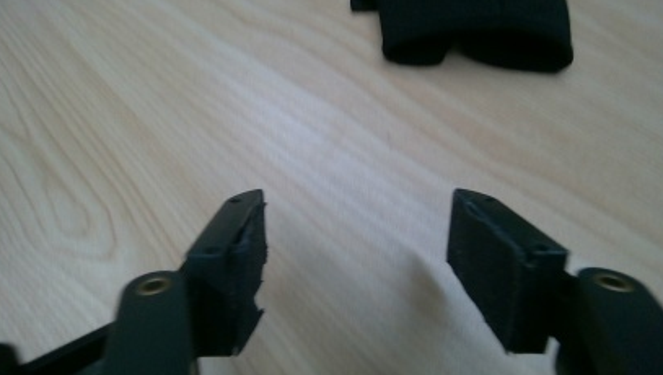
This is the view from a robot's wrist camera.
Input: What's the range from the camera to pixel x=215, y=22? Measure in metres.
Output: About 0.177 m.
Input: Estimate how far the black glove located at x=479, y=22 lies from pixel x=215, y=22 in the physical scene. Measure in metres.
Output: Roughly 0.124 m.
Input: Where along the depth axis is the black glove located at x=479, y=22, counting from the camera? Measure in metres.
Output: 0.149 m.
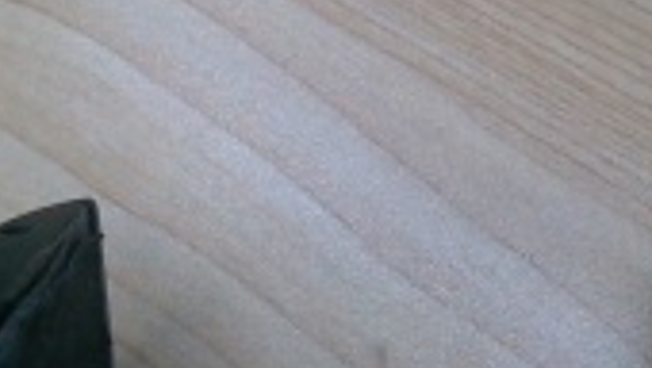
Input: What's the range from the camera to pixel x=515, y=358? Measure in metres.
Output: About 0.104 m.
Input: Estimate how far pixel x=228, y=59 lies from pixel x=462, y=67 in the physical scene. Measure in metres.
Output: Roughly 0.035 m.
Input: Where along the depth axis is pixel x=462, y=67, counting from the camera? Measure in metres.
Output: 0.126 m.
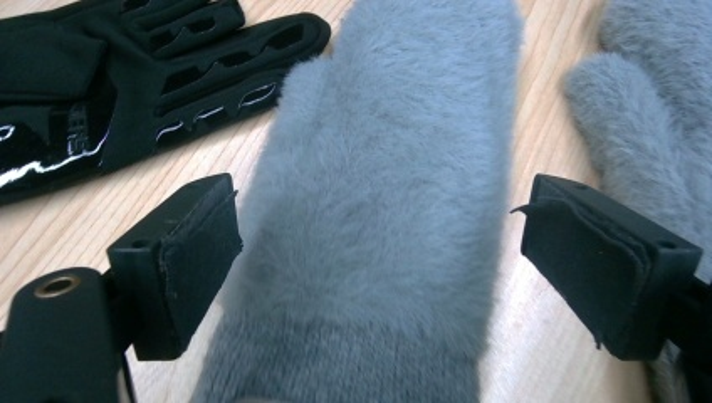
Input: What's the range from the camera to pixel x=123, y=62? Measure in metres.
Output: About 0.159 m.
Input: Estimate how far pixel x=408, y=118 lies from pixel x=123, y=62 in the physical scene. Measure in metres.
Output: Roughly 0.128 m.
Input: Where along the depth axis is pixel x=482, y=98, counting from the camera? Measure in metres.
Output: 0.162 m.
